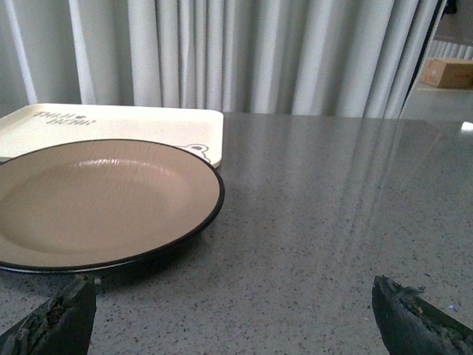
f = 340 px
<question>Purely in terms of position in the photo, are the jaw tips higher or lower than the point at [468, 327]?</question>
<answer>higher</answer>
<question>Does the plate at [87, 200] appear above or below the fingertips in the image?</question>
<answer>above</answer>
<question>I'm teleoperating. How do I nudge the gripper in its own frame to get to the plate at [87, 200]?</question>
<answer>left 0.118 m; down 0.090 m; forward 0.217 m</answer>
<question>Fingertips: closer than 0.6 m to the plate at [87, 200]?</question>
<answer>yes</answer>
